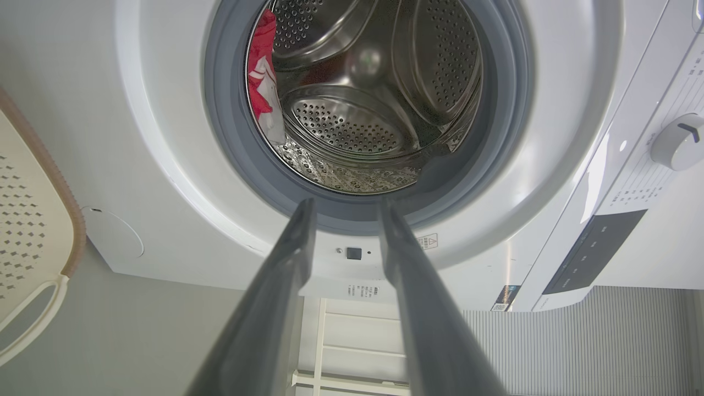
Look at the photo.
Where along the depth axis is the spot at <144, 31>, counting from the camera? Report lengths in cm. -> The camera is 26.6 centimeters from the spot at <144, 31>.
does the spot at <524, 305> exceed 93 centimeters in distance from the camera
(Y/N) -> N.
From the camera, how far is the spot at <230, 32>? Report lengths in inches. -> Maybe 10.3 inches.
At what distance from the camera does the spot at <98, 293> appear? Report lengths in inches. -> Around 19.4 inches.
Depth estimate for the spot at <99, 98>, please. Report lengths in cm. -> About 29.3 centimeters from the camera.
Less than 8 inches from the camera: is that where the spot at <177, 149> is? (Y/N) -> N.
